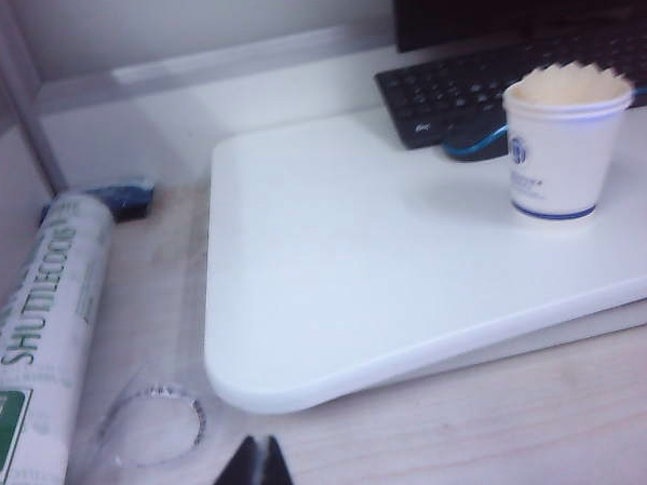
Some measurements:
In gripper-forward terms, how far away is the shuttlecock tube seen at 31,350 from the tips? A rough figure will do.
I'd say 18 cm.
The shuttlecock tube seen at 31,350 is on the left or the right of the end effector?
From what I can see, left.
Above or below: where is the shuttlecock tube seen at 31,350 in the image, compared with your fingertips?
The shuttlecock tube seen at 31,350 appears above the fingertips in the image.
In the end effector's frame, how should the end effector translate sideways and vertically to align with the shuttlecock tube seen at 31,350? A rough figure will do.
Go 17 cm to the left and 13 cm down.
